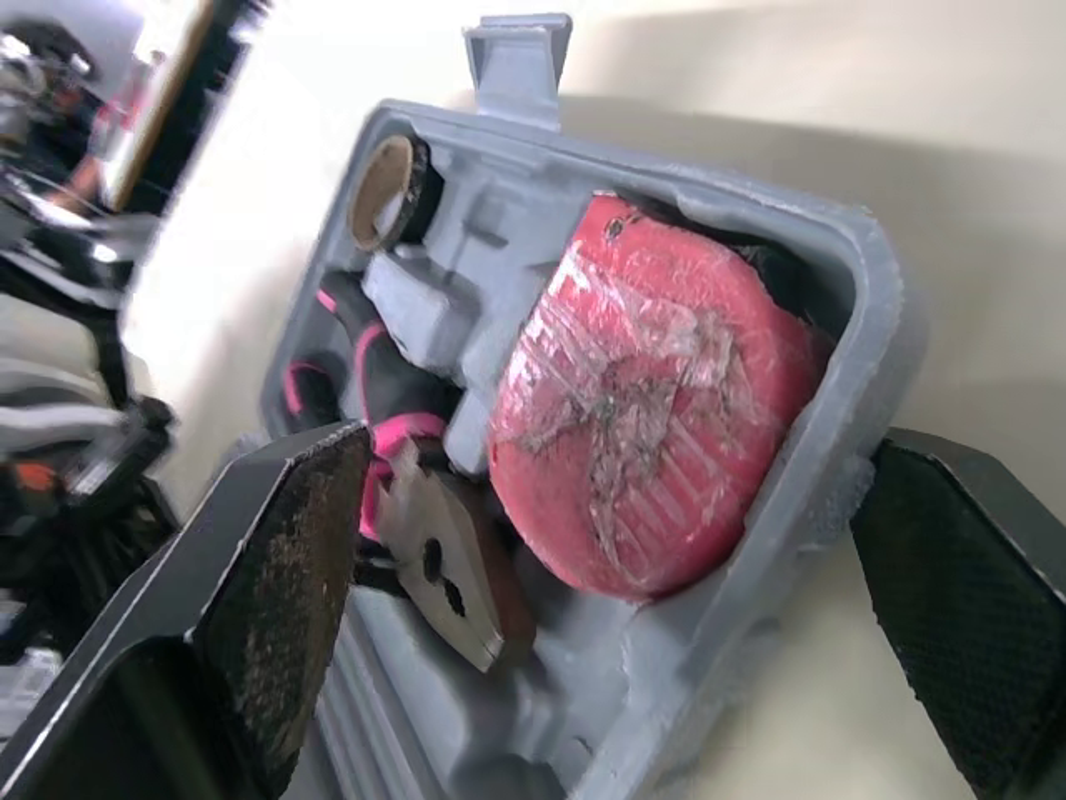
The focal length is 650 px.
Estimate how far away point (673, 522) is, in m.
0.090
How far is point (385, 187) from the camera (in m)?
0.195
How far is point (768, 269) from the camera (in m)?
0.093
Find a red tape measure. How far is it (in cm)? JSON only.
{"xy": [648, 434], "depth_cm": 9.6}
